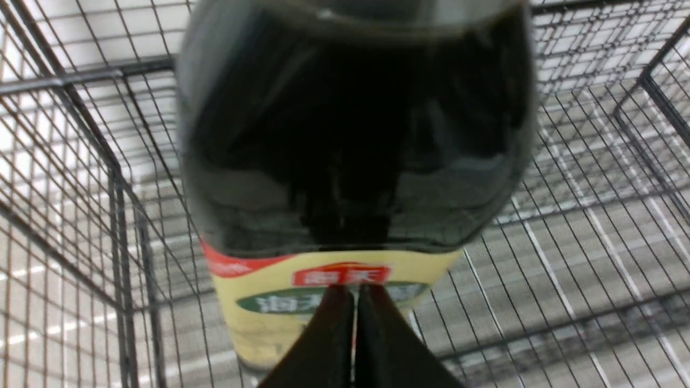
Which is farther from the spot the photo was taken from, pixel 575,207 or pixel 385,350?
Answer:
Pixel 575,207.
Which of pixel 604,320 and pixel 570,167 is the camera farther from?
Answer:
Pixel 570,167.
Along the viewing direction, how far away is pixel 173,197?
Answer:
310 millimeters.
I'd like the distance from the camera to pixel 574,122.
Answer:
373 millimeters.
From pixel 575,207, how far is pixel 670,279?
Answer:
71 millimeters.
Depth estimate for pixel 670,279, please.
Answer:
310 millimeters.
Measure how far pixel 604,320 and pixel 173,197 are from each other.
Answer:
277 millimeters.
